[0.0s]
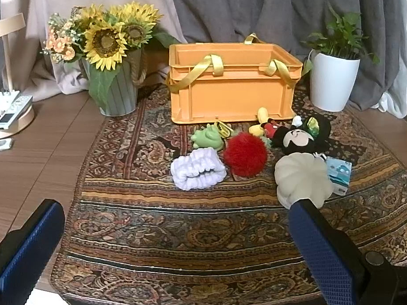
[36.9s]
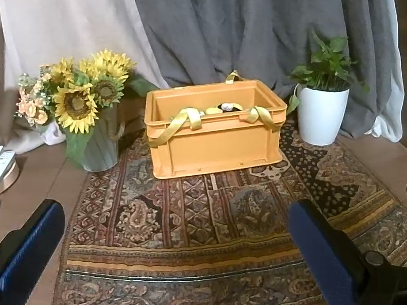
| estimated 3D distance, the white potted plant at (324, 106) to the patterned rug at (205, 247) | 16.6in. |
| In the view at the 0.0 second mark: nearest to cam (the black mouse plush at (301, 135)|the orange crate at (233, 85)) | The black mouse plush. |
